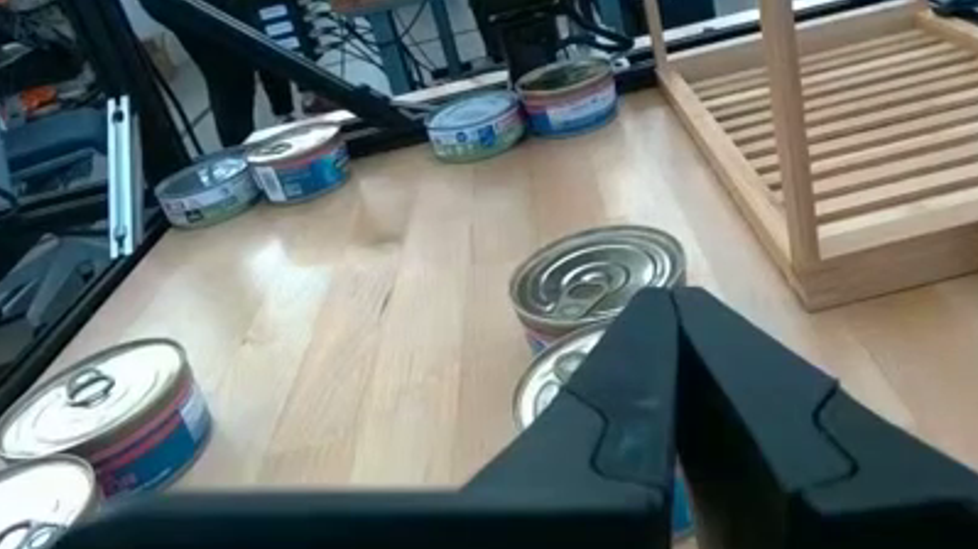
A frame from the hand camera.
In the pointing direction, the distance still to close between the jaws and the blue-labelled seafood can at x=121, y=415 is 20.4 centimetres.
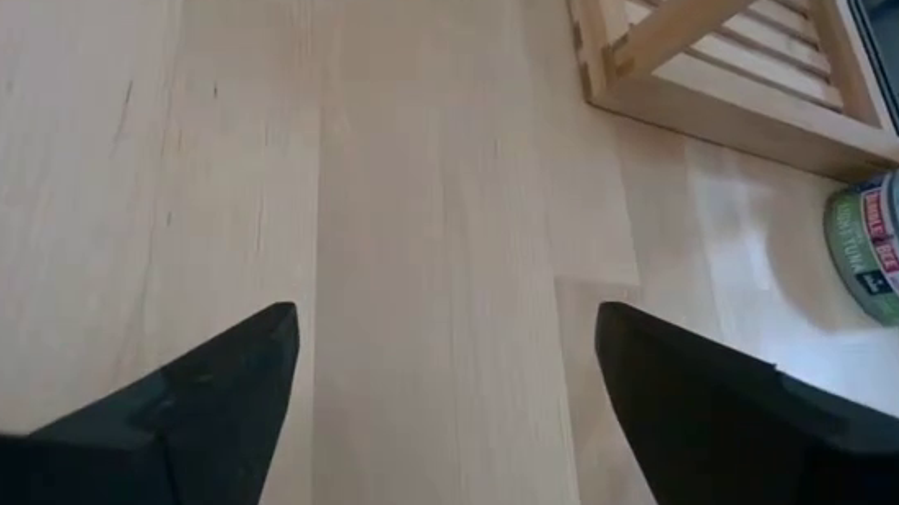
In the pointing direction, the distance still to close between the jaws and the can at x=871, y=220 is 17.6 centimetres.
